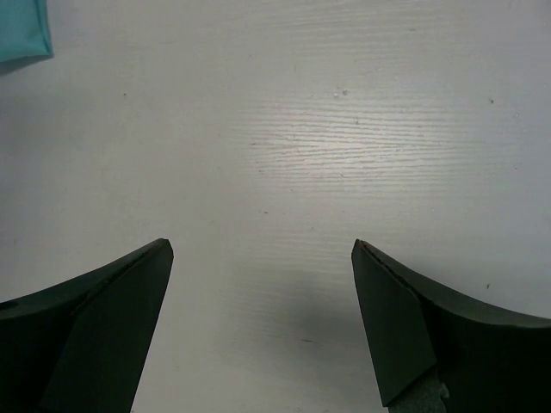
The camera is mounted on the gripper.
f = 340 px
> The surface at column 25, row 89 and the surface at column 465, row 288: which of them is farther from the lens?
the surface at column 25, row 89
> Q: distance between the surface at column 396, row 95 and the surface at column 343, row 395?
20.8 cm
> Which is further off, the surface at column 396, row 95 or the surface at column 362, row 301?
the surface at column 396, row 95
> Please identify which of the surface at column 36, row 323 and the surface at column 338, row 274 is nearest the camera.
the surface at column 36, row 323
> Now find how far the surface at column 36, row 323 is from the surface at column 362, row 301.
11.0 cm
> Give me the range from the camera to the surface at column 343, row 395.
23.4 cm
